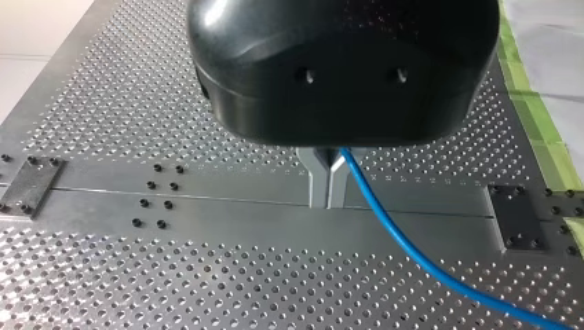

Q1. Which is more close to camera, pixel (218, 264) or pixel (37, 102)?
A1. pixel (218, 264)

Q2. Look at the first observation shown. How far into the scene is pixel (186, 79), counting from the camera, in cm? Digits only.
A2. 70.3

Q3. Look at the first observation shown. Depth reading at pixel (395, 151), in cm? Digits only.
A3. 60.5

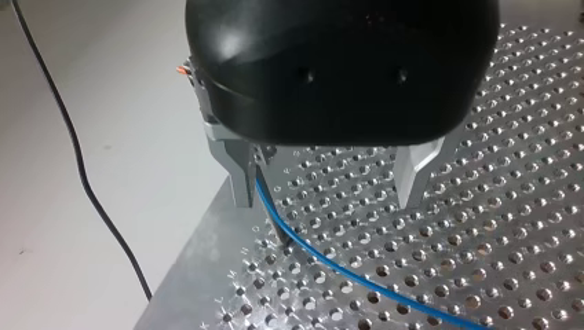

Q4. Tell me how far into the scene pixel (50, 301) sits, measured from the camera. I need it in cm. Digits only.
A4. 108.1

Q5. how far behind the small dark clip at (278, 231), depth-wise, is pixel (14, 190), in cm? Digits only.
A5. 103.2

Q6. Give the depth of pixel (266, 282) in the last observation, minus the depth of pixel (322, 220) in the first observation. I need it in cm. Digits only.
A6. -22.1

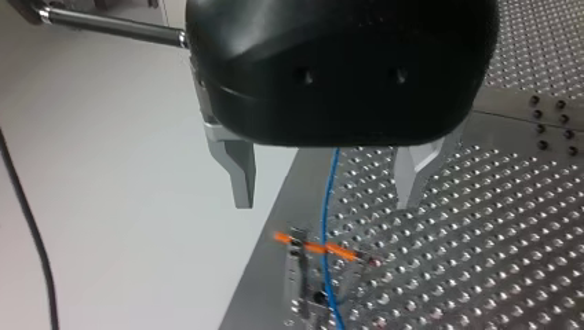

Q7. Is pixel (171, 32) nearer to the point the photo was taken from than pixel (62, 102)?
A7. Yes

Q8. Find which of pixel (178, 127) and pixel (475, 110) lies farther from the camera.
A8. pixel (178, 127)

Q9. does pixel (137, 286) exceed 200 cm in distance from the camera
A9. No

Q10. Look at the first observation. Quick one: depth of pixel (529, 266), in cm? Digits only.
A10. 49.0

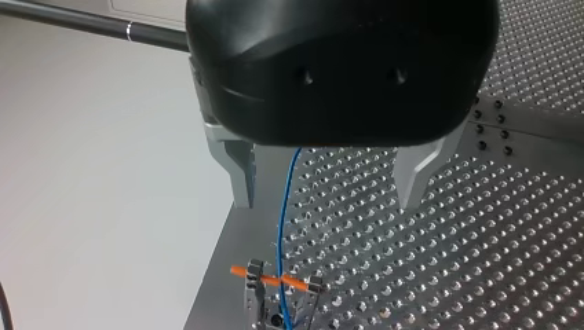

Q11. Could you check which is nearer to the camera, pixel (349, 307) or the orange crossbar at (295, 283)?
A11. orange crossbar at (295, 283)

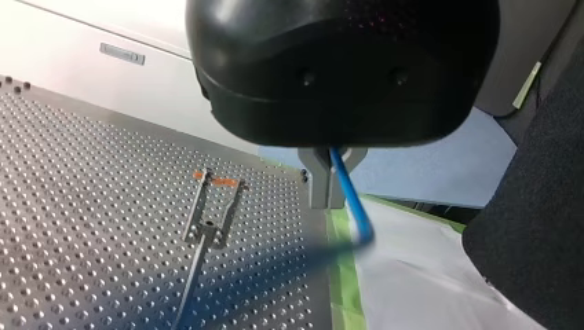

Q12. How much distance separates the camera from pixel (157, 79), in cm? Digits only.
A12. 117.8

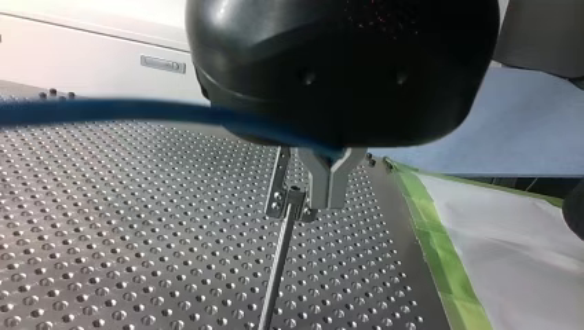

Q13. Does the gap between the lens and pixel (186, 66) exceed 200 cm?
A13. No

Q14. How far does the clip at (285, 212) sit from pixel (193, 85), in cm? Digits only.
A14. 97.1

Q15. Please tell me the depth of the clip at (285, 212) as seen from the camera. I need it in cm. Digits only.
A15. 25.3

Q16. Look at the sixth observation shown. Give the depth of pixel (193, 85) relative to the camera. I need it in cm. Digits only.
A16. 114.3

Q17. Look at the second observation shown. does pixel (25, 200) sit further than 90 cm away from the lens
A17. Yes

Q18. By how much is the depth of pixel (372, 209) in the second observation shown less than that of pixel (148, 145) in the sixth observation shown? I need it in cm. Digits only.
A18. 24.3

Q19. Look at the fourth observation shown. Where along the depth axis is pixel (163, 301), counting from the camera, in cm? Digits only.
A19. 35.8

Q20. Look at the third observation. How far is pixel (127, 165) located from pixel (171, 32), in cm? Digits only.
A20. 83.7

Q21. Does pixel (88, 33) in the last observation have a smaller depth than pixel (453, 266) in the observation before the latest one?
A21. No

